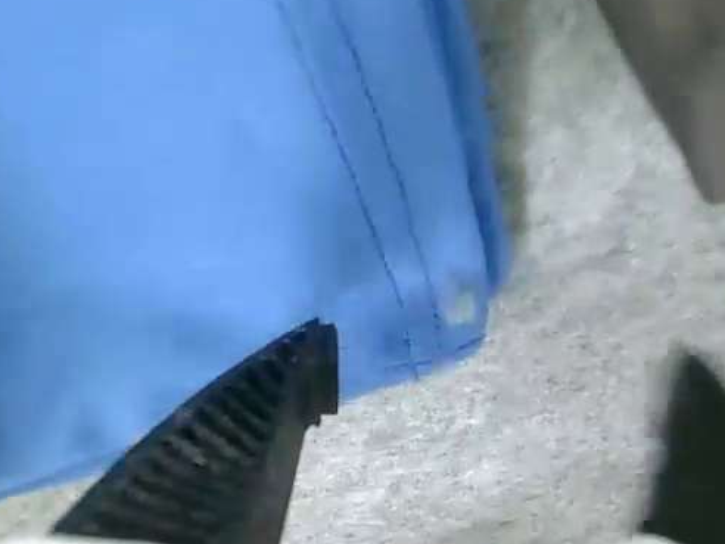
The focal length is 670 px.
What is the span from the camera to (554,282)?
150mm

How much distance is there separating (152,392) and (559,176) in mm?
107

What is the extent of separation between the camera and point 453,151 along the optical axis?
0.128m

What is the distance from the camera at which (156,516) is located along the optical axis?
86 mm

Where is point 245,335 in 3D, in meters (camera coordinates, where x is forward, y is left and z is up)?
(0.159, 0.028, -0.015)

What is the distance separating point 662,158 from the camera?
131mm

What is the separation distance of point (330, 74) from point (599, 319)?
0.084 meters

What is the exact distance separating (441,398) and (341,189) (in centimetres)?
6.8

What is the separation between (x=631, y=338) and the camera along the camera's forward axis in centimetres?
15.8

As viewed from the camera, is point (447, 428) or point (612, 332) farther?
point (447, 428)

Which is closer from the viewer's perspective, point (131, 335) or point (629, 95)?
point (629, 95)

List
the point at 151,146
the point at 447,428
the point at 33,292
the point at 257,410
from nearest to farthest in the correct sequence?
1. the point at 257,410
2. the point at 151,146
3. the point at 33,292
4. the point at 447,428

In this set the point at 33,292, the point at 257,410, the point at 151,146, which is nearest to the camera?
the point at 257,410

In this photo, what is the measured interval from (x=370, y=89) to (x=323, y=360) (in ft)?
0.169

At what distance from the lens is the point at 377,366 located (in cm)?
16.2

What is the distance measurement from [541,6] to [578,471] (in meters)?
0.129

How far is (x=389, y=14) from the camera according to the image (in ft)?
0.371

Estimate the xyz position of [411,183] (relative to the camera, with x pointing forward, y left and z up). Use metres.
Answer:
(0.133, -0.010, 0.018)

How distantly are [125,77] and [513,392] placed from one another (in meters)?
0.116

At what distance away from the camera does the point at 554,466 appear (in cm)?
18.8

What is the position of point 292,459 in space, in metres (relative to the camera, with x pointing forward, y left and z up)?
(0.111, 0.011, -0.031)

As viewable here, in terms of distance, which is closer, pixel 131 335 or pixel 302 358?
pixel 302 358

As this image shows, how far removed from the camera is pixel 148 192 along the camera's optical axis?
13.9 centimetres
